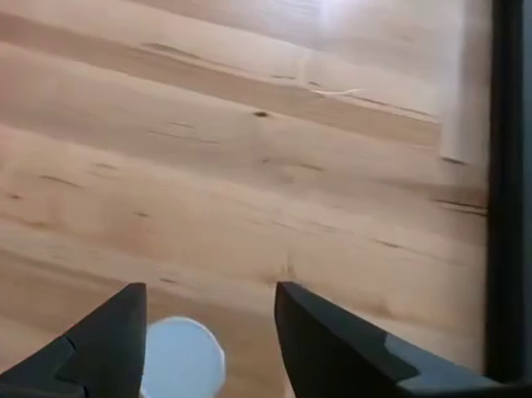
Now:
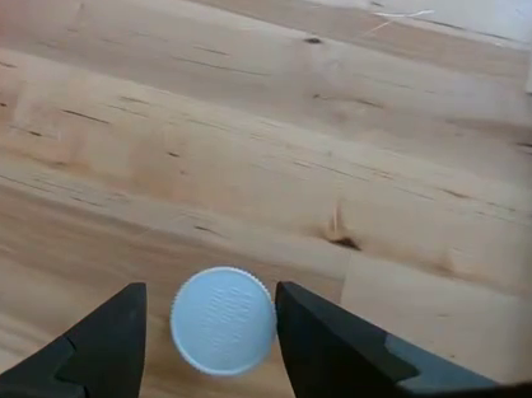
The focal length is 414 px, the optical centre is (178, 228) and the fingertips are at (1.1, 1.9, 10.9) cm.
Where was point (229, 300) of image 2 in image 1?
[184, 346]
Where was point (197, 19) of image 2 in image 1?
[161, 96]
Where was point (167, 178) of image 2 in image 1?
[136, 236]
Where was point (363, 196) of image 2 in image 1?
[310, 247]
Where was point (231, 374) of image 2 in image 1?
out of view
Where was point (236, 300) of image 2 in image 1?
[190, 347]
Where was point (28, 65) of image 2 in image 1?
[11, 136]
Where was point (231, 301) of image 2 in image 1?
[186, 347]
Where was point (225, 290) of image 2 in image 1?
[181, 338]
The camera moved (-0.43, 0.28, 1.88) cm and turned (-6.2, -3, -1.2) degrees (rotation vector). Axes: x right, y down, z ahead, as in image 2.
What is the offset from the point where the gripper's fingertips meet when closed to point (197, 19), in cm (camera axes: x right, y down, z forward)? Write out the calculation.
In image 1: (161, 96)
Lens distortion: small
With the camera's turn undone = (161, 96) rotated by (6.2, 3, 1.2) degrees = (186, 45)
Disparity in y = 45 − 19 = 26 px
Pixels from centre = 45 − 228 = -183 px
Depth = (focal length × move down − pixels from centre × move ahead) ÷ disparity = (414 × 0.28 − (-183) × 1.88) ÷ 26 = (115.92 − (-344.04)) ÷ 26 = 459.96 ÷ 26 = 17.7 cm
Right of the camera = (x − centre x) × depth ÷ focal length = (197 − 178) × 17.7 ÷ 414 = 0.8 cm
Down from the camera = (y − centre y) × depth ÷ focal length = (19 − 228) × 17.7 ÷ 414 = -8.9 cm
Offset = (right, down, depth) − fingertips = (0.8, -8.9, 17.7) − (1.1, 1.9, 10.9) = (-0.3, -10.8, 6.8) cm
Would closing now pinch that exact spot? no
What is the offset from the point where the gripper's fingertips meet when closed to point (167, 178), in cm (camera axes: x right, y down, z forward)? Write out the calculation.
In image 1: (136, 236)
Lens distortion: small
With the camera's turn undone = (136, 236) rotated by (6.2, 3, 1.2) degrees = (158, 190)
Disparity in y = 190 − 178 = 12 px
Pixels from centre = 190 − 228 = -38 px
Depth = (focal length × move down − pixels from centre × move ahead) ÷ disparity = (414 × 0.28 − (-38) × 1.88) ÷ 12 = (115.92 − (-71.44)) ÷ 12 = 187.36 ÷ 12 = 15.6 cm
Right of the camera = (x − centre x) × depth ÷ focal length = (167 − 178) × 15.6 ÷ 414 = -0.4 cm
Down from the camera = (y − centre y) × depth ÷ focal length = (178 − 228) × 15.6 ÷ 414 = -1.9 cm
Offset = (right, down, depth) − fingertips = (-0.4, -1.9, 15.6) − (1.1, 1.9, 10.9) = (-1.5, -3.8, 4.7) cm
Would closing now pinch that exact spot? no
